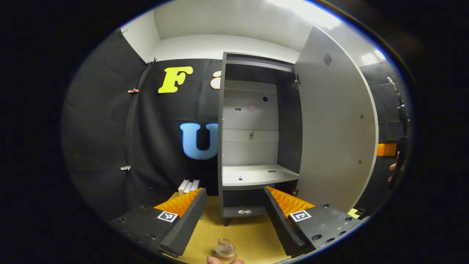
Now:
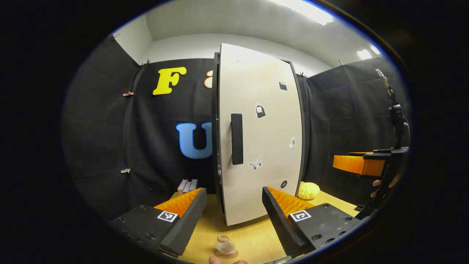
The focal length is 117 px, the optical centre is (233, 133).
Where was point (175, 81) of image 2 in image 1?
[181, 80]
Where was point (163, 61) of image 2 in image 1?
[169, 60]
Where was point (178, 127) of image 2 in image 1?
[182, 126]
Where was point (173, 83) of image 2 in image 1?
[179, 82]
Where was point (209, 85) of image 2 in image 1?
[216, 86]
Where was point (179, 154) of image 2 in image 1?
[181, 154]
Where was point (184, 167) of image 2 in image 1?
[186, 167]
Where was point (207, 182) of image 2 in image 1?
[209, 184]
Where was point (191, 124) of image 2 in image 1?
[195, 124]
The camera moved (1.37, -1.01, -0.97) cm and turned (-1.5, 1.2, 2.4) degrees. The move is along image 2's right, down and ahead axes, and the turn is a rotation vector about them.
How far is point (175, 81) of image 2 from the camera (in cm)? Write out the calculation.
Same point in image 1: (181, 80)
Lens distortion: too large to triangulate
Depth ≈ 82.5 cm
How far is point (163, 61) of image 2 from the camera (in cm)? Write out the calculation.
Same point in image 1: (169, 60)
Lens distortion: too large to triangulate
Depth ≈ 78.1 cm
